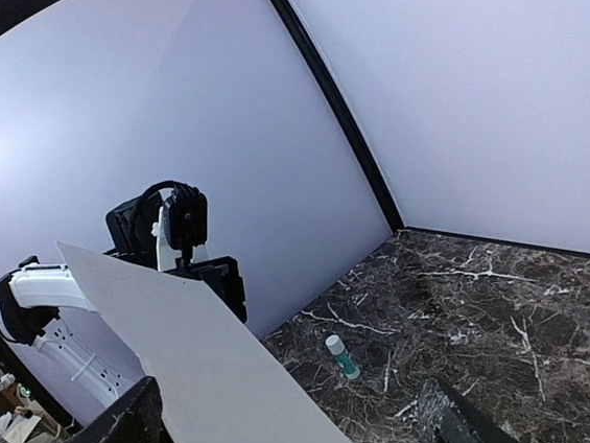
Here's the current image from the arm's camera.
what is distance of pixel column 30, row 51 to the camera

574 mm

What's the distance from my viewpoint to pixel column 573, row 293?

436 mm

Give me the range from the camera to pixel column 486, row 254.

653 mm

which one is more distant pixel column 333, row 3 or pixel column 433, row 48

Pixel column 333, row 3

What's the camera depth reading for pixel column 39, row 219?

620 mm

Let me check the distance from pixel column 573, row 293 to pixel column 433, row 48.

482 mm

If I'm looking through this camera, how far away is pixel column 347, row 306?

754 mm

